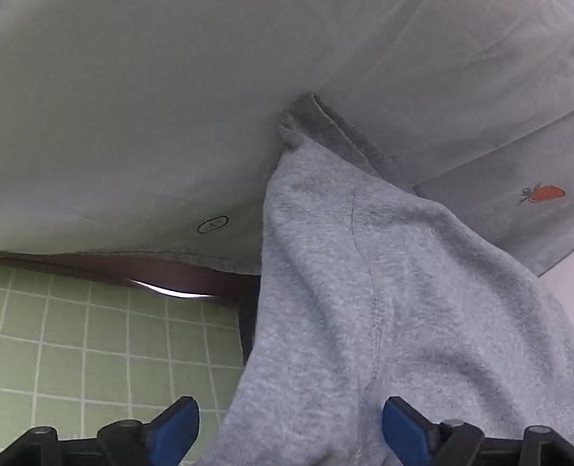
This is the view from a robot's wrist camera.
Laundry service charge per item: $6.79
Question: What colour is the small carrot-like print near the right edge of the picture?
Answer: The small print is orange-red.

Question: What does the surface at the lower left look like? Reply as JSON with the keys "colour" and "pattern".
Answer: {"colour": "green", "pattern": "grid of pale lines"}

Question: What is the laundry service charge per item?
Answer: $6.79

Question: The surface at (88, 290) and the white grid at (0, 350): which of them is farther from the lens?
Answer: the surface at (88, 290)

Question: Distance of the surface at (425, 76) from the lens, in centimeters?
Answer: 22.3 centimetres

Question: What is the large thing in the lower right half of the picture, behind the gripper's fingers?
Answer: A piece of grey fabric

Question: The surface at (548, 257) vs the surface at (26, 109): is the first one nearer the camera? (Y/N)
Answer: N

